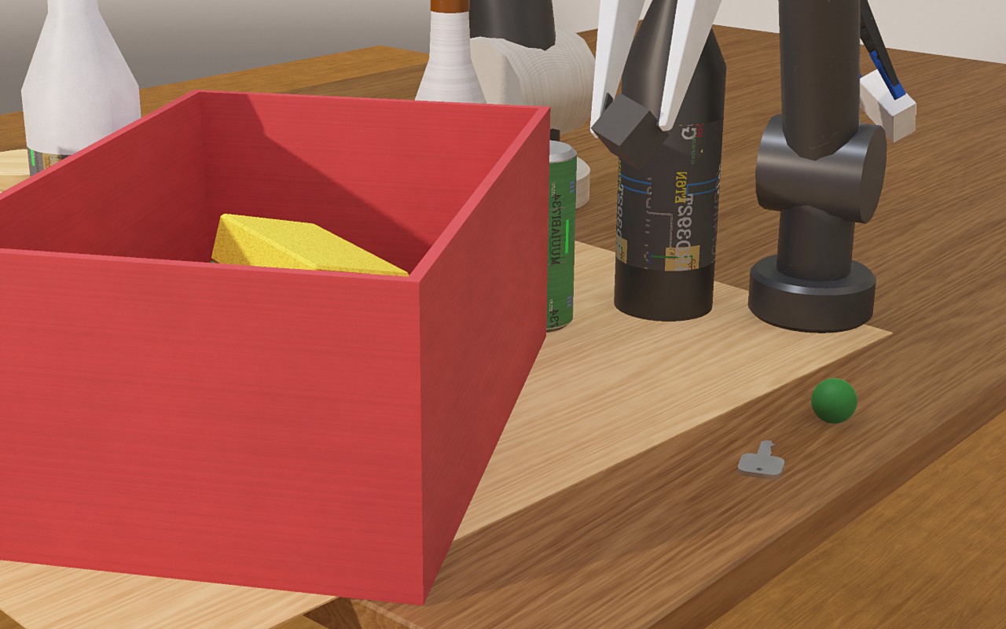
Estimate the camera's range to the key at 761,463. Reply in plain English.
Close to 899 mm.
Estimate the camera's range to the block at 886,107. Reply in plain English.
Close to 1152 mm.
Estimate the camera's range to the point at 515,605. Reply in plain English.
Close to 753 mm.
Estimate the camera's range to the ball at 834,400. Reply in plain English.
Close to 946 mm.
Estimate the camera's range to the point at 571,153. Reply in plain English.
Close to 1072 mm.
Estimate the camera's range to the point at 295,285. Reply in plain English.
Close to 703 mm.
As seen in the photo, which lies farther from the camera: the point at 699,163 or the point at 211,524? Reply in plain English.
Farther: the point at 699,163
